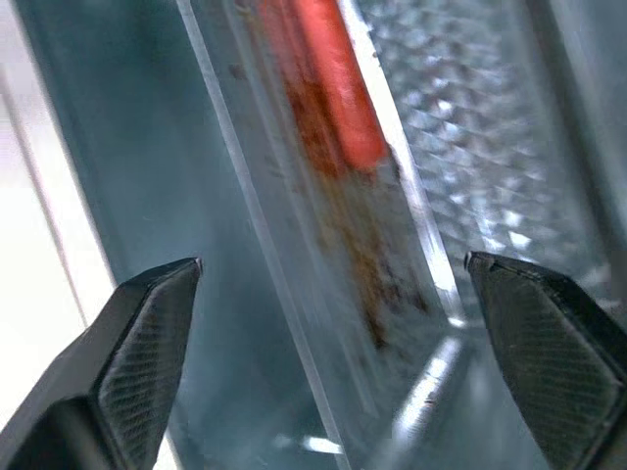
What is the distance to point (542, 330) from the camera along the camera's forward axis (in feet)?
0.234

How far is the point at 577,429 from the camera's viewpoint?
0.063 meters

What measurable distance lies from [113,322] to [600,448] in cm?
8.2

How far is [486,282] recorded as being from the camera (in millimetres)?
93

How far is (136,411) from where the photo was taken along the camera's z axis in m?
0.065

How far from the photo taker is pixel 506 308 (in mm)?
84

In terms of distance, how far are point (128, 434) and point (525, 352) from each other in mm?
75

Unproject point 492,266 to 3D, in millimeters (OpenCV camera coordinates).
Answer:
(43, 8, 90)

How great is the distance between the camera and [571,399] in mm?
64

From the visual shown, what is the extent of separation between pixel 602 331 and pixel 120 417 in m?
0.079

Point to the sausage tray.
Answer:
[343,197]

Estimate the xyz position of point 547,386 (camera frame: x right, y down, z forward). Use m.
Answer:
(0.044, 0.028, 0.070)

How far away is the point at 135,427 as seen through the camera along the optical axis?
0.214ft

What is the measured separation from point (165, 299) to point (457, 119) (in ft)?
0.739

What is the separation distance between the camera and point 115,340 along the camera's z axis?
0.062 m
